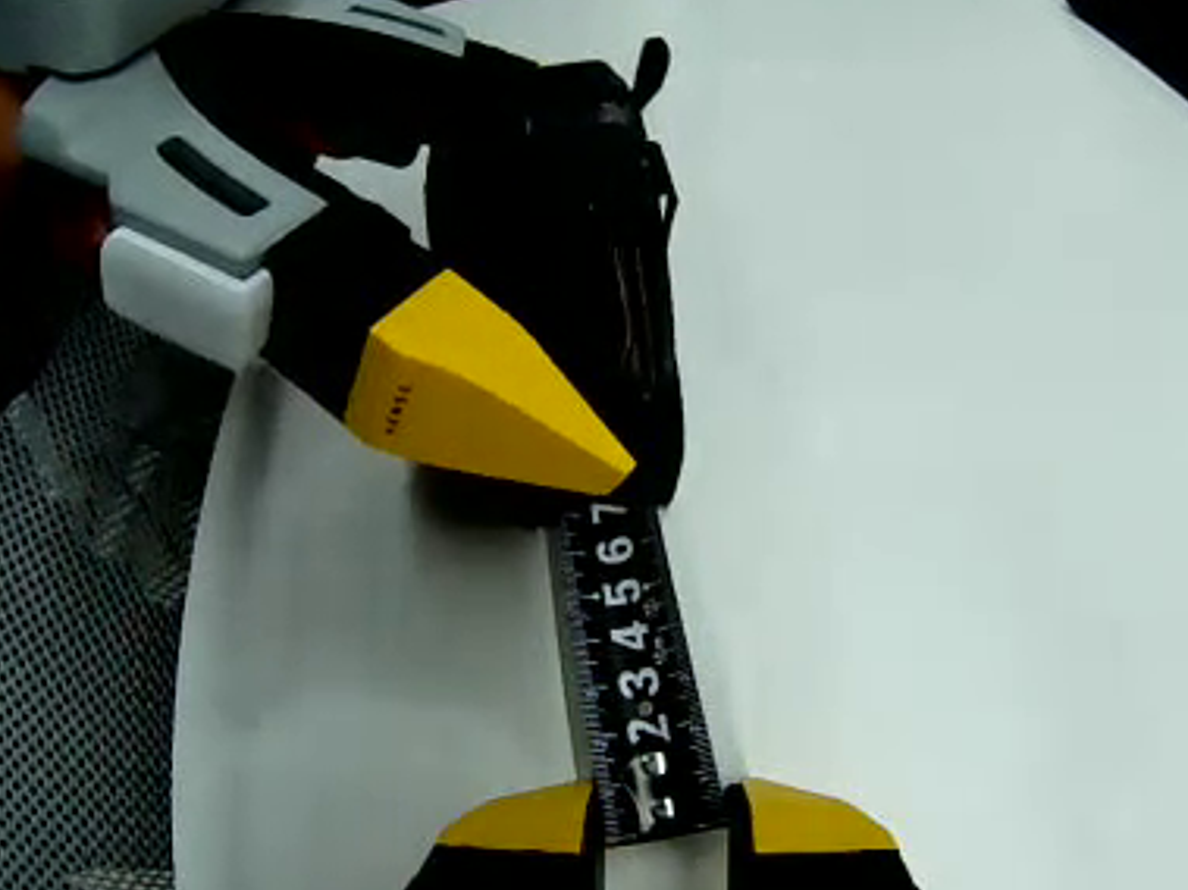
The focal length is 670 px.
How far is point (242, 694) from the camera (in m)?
0.135
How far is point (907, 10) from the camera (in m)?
0.336
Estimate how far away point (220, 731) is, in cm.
12.9
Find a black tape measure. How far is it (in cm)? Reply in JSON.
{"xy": [631, 675], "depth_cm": 11.5}
